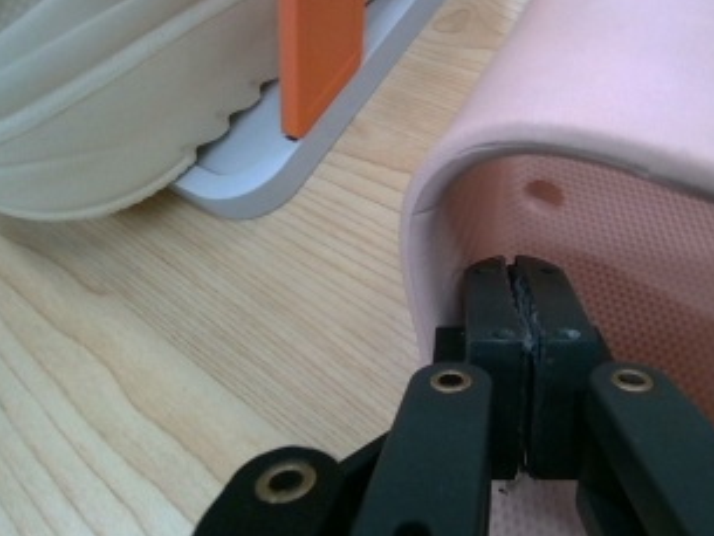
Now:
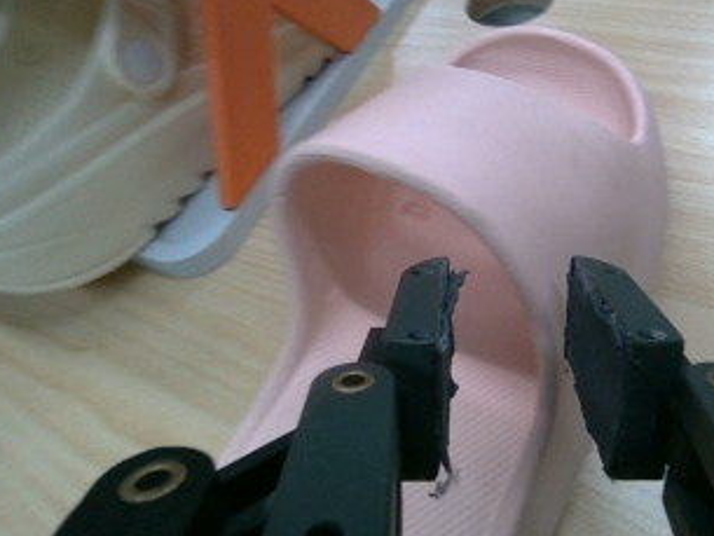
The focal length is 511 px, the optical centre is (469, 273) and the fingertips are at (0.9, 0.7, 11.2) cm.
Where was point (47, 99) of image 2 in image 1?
out of view
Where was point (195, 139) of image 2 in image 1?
[257, 34]
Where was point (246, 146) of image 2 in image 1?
[321, 53]
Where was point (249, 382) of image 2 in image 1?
[303, 375]
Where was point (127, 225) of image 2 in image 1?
[164, 145]
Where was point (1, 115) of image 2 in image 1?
out of view
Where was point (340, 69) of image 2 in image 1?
out of view
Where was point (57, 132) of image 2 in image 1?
[71, 8]
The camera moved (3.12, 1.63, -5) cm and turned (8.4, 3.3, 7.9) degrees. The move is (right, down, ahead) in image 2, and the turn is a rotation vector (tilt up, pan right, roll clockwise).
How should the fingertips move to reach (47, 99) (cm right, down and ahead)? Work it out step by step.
Match in image 1: out of view, so can't triangulate
Estimated depth ≈ 22.3 cm
Right of the camera ≈ -18.6 cm
Down from the camera ≈ -7.7 cm
From the fingertips = (right, down, depth) − fingertips = (-18.6, -7.7, 22.3) − (0.9, 0.7, 11.2) = (-19.5, -8.4, 11.1) cm
Between the fingers? no
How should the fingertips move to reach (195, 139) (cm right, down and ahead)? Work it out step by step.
Match in image 1: (257, 34)
Lens distortion: small
Corrected for the turn = (257, 34) rotated by (-8.4, -3.3, -7.9) degrees = (208, 147)
Disparity in x = 208 − 195 = 13 px
Pixels from centre = 208 − 469 = -261 px
Depth = (focal length × move right − pixels from centre × move ahead) ÷ disparity = (511 × 3.12 − (-261) × (-5)) ÷ 13 = (1594.32 − 1305) ÷ 13 = 289.32 ÷ 13 = 22.3 cm
Right of the camera ≈ -12.1 cm
Down from the camera ≈ -5.9 cm
From the fingertips = (right, down, depth) − fingertips = (-12.1, -5.9, 22.3) − (0.9, 0.7, 11.2) = (-13.0, -6.6, 11.1) cm
Between the fingers? no
